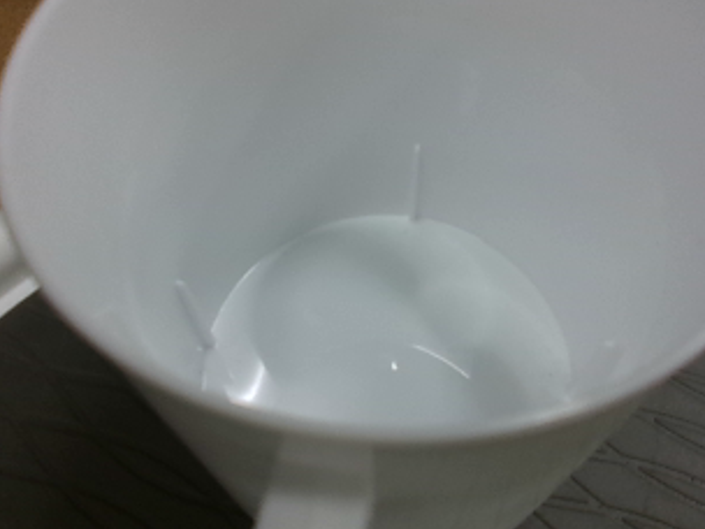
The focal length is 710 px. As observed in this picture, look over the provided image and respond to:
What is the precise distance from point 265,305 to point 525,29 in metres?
0.065

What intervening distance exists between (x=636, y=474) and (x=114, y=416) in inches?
3.68

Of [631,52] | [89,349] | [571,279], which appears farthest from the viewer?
[89,349]

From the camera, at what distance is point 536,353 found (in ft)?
0.406

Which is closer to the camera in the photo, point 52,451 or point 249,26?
point 249,26

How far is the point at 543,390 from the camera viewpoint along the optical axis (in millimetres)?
121

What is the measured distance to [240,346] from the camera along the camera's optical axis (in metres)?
0.126

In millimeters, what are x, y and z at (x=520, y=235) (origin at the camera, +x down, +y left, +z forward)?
(-5, -30, 125)

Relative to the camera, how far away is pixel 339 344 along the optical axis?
4.98 inches

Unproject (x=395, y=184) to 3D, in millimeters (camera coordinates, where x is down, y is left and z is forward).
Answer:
(-15, -8, 129)

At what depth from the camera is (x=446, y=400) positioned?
121mm

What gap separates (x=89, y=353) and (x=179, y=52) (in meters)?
0.072

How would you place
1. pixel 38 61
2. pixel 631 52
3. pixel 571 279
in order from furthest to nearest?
pixel 571 279 > pixel 631 52 > pixel 38 61

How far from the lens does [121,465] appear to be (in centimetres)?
12.7

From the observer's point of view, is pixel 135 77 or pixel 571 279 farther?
pixel 571 279

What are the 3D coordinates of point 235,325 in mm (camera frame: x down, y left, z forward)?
(11, 21, 127)

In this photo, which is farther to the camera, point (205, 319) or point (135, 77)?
point (205, 319)

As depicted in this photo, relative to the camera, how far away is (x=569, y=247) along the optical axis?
0.387 ft

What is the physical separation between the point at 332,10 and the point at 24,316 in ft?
0.295

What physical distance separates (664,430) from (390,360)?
0.051m

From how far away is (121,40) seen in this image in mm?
82

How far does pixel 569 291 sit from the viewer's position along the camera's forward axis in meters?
0.121
